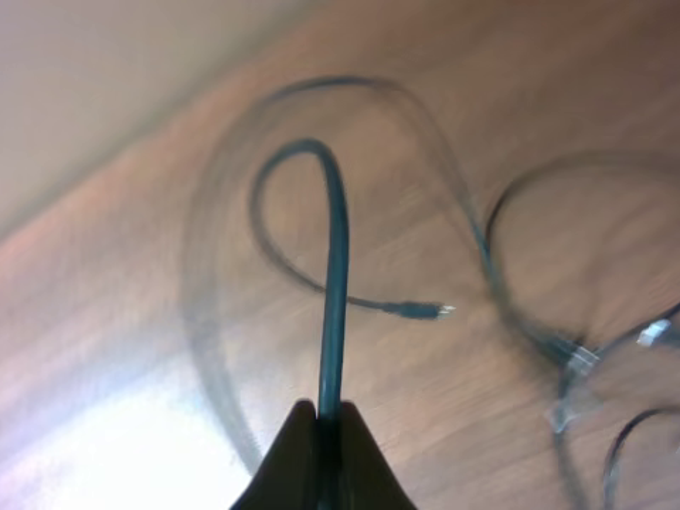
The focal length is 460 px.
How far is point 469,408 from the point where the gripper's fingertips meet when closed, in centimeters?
22.8

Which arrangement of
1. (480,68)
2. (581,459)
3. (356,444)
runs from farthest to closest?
(480,68), (581,459), (356,444)

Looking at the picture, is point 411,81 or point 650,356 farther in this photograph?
point 411,81

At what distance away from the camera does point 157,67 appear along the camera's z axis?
1.474 ft

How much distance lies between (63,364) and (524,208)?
1.370 ft

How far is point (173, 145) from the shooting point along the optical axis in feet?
1.421

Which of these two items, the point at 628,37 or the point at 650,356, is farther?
the point at 628,37

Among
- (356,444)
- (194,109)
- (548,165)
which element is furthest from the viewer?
(194,109)

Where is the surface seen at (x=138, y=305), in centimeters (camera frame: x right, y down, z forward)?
(-18.0, 4.5, 40.4)

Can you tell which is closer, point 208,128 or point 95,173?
point 208,128

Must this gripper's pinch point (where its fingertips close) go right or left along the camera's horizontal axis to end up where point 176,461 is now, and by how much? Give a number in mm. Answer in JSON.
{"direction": "left", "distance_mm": 126}

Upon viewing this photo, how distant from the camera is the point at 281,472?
0.064 meters

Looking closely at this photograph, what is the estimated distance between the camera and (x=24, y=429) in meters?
0.415

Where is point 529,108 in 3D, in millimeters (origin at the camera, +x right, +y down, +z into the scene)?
(134, -104, 329)

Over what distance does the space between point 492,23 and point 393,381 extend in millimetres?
279

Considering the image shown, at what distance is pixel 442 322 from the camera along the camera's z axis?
31.4 cm

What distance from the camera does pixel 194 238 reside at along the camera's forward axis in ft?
1.312

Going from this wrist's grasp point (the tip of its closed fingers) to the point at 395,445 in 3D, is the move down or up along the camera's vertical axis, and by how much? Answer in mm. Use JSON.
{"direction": "down", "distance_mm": 92}

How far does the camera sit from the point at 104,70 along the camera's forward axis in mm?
427

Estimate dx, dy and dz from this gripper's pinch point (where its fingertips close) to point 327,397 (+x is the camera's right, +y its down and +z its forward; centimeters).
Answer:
(0.0, -0.4, 0.4)

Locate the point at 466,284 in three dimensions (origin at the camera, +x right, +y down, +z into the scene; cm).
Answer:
(8.6, 2.0, 31.5)

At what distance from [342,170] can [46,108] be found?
30.1 cm

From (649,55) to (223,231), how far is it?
0.338 m

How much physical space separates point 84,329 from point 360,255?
272mm

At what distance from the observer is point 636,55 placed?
31.3 centimetres

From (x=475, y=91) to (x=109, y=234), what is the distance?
0.350m

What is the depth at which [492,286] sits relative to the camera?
1.014 ft
